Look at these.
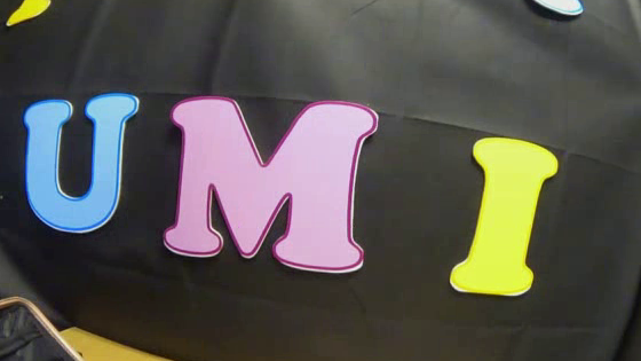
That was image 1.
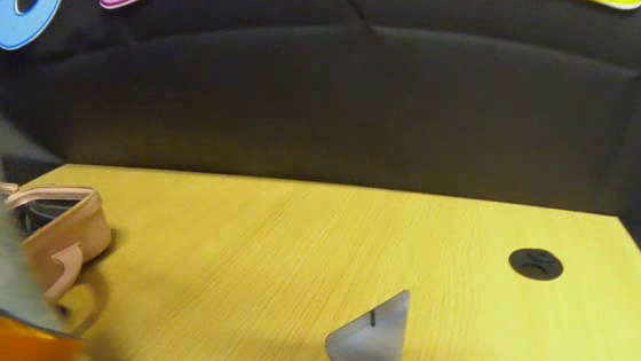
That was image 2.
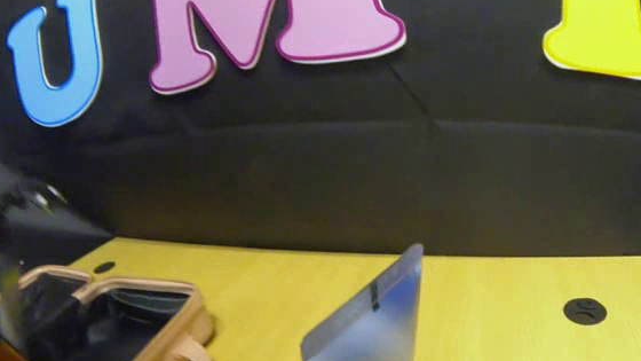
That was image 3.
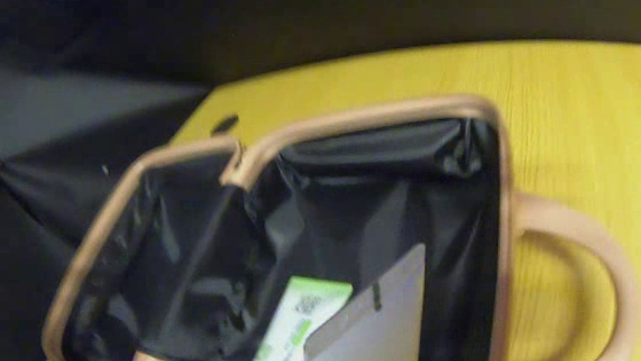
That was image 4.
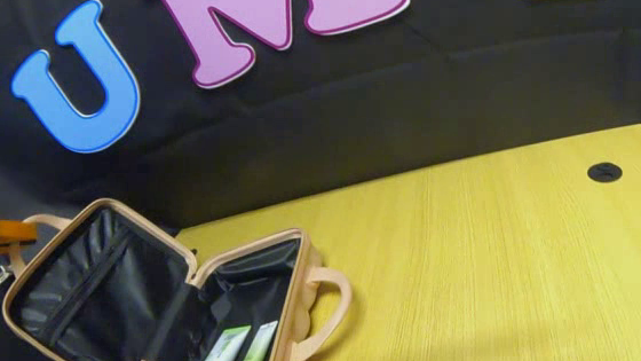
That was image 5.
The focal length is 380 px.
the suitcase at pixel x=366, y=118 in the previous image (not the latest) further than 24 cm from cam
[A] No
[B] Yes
[B] Yes
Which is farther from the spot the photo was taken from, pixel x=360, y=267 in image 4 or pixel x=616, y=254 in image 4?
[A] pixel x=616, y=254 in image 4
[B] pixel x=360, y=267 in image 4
[B] pixel x=360, y=267 in image 4
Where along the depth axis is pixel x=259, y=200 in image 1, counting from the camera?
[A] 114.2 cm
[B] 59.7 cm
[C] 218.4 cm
[B] 59.7 cm
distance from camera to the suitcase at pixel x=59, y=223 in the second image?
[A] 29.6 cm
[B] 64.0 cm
[A] 29.6 cm
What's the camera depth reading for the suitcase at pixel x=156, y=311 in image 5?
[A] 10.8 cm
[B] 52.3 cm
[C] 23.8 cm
[B] 52.3 cm
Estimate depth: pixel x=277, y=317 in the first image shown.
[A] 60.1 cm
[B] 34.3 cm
[A] 60.1 cm
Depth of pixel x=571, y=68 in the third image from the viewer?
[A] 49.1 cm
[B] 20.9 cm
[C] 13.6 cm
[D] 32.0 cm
[D] 32.0 cm
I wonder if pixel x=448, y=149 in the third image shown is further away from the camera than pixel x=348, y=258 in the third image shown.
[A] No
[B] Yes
[A] No
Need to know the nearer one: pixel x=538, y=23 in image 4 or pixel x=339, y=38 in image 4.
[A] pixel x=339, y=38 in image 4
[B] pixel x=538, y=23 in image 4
[B] pixel x=538, y=23 in image 4
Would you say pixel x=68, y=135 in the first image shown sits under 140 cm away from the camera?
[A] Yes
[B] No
[A] Yes
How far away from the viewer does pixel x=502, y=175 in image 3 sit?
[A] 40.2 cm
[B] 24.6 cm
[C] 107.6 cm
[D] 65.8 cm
[A] 40.2 cm
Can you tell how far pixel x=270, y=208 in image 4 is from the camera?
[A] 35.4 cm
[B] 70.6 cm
[A] 35.4 cm
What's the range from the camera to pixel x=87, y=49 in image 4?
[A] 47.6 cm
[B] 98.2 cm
[A] 47.6 cm
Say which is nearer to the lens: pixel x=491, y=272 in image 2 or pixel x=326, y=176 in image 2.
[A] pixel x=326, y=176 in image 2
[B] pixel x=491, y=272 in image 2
[B] pixel x=491, y=272 in image 2
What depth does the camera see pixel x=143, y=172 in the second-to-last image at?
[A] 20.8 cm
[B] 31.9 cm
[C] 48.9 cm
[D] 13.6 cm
[C] 48.9 cm
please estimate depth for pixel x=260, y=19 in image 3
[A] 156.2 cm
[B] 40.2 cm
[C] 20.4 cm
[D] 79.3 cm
[B] 40.2 cm
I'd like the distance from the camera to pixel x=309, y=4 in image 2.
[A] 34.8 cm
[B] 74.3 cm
[A] 34.8 cm
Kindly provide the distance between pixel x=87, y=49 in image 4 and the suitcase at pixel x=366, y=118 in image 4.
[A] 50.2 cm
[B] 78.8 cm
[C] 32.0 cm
[A] 50.2 cm
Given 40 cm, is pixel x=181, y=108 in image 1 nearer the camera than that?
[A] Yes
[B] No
[B] No
